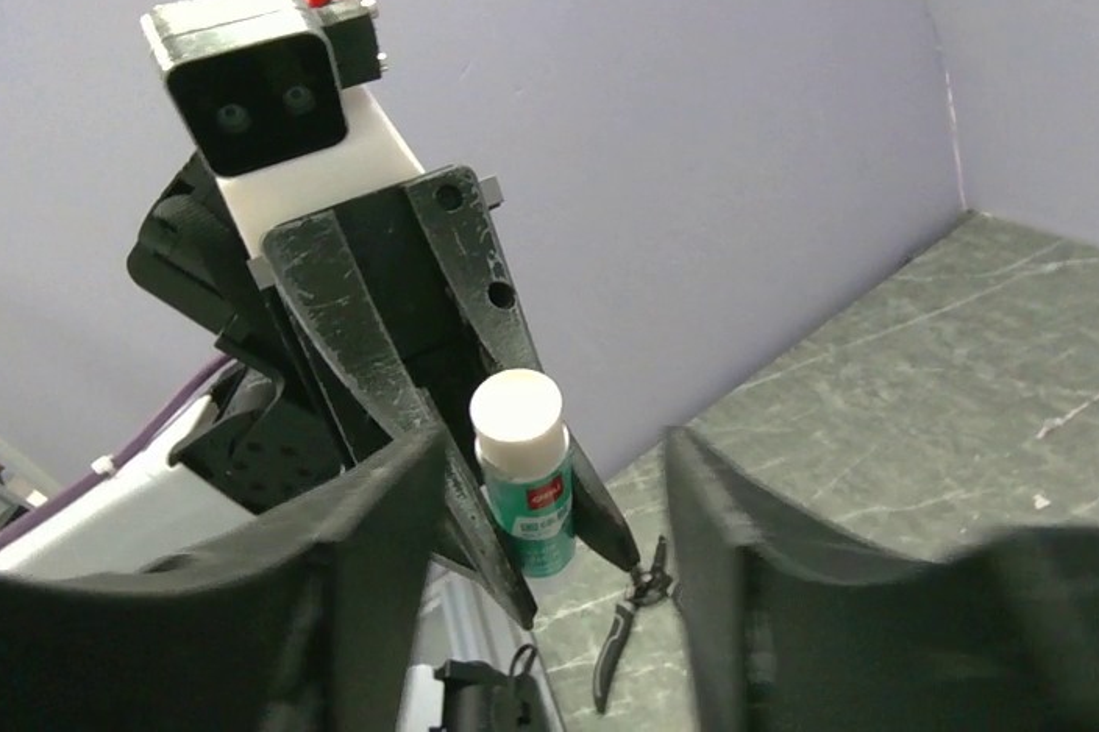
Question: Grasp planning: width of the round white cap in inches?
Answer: 0.7

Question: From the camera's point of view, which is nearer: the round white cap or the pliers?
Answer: round white cap

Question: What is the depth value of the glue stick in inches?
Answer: 5.6

